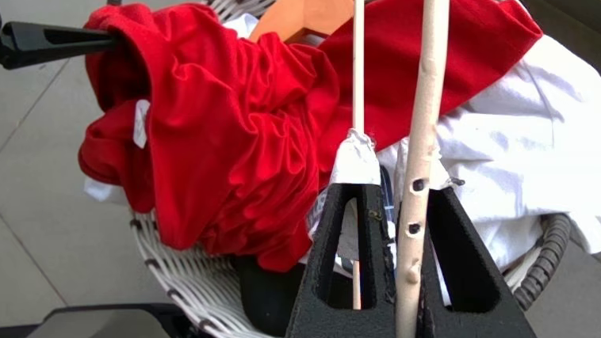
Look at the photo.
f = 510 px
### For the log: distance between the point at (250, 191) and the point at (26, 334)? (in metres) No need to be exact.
That's roughly 0.46 metres.

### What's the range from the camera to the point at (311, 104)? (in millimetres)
Somewhere near 383 millimetres.

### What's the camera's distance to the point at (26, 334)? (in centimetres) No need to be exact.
About 65 centimetres.

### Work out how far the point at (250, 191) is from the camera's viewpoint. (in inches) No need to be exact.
It's roughly 14 inches from the lens.

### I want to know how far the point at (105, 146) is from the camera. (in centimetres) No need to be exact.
37 centimetres or so.

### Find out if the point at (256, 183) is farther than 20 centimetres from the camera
yes

